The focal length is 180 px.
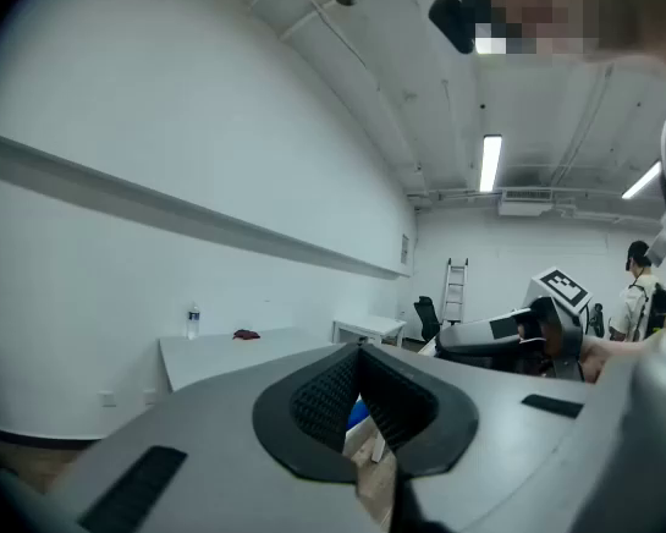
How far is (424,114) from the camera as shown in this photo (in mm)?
1481

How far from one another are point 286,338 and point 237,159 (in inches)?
43.68

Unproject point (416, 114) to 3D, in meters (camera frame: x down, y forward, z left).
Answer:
(-1.659, 1.511, -0.872)

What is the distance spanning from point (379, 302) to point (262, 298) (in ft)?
5.848

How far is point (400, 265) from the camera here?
2.833 m

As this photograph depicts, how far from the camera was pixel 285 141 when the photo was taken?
3.315ft

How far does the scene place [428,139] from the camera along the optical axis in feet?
5.960

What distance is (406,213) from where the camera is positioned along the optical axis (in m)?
2.987

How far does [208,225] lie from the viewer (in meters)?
0.899

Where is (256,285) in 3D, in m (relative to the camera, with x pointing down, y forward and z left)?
(0.125, 1.164, 0.499)

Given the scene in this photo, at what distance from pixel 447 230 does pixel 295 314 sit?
339.7 centimetres

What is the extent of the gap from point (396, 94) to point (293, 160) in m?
1.358

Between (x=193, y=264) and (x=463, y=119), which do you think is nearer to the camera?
(x=193, y=264)

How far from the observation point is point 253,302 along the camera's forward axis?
1.161 meters

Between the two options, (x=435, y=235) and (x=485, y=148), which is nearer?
(x=485, y=148)

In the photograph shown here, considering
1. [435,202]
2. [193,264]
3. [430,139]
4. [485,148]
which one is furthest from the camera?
[435,202]

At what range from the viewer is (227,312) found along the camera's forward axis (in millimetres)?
1037

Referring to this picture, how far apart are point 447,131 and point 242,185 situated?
227.5cm

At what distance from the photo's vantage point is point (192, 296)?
2.876 feet

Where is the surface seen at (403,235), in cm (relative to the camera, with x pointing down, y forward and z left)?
(-52.2, 291.9, -118.6)

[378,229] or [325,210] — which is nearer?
[325,210]

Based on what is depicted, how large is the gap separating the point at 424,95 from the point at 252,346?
254.1 centimetres

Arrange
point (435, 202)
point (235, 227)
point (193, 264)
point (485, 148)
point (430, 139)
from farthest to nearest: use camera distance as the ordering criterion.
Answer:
point (435, 202), point (430, 139), point (485, 148), point (235, 227), point (193, 264)
